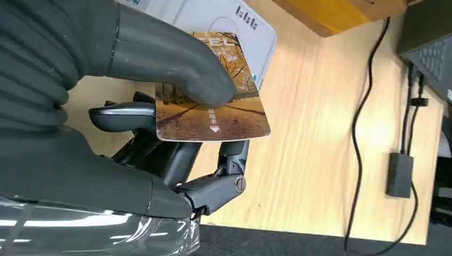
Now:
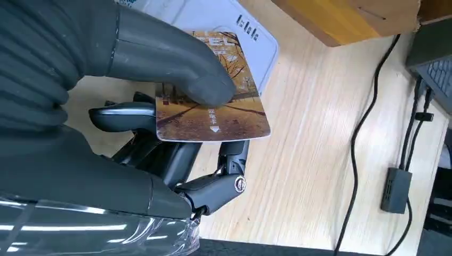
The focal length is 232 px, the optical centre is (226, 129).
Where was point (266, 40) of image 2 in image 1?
[265, 29]
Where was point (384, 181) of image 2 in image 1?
[387, 166]
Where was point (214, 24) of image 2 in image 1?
[213, 15]
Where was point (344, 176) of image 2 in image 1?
[348, 162]
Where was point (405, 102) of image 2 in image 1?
[400, 88]
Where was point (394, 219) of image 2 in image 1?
[400, 205]
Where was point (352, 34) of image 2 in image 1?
[344, 22]
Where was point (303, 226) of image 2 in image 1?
[312, 212]
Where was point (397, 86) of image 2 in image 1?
[390, 73]
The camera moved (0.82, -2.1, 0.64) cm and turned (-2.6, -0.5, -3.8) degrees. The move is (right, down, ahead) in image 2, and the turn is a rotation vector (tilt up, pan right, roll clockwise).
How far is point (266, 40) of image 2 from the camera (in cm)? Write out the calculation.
Match in image 1: (265, 29)
Lens distortion: small
Without the rotation = (265, 29) rotated by (2.6, 0.5, 3.8) degrees = (275, 19)
Parallax in y = 19 - 40 = -21 px
Pixels from centre = 19 - 129 = -110 px
Depth = (focal length * move down - pixels from centre * move ahead) / parallax = (232 * (-2.1) - (-110) * 0.64) / (-21) = (-487.2 - (-70.4)) / (-21) = -416.8 / (-21) = 19.8 cm
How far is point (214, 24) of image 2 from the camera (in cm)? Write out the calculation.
Match in image 1: (213, 15)
Lens distortion: small
Without the rotation = (213, 15) rotated by (2.6, 0.5, 3.8) degrees = (223, 1)
Parallax in y = 1 - 24 = -23 px
Pixels from centre = 1 - 129 = -128 px
Depth = (focal length * move down - pixels from centre * move ahead) / parallax = (232 * (-2.1) - (-128) * 0.64) / (-23) = (-487.2 - (-81.92)) / (-23) = -405.28 / (-23) = 17.6 cm
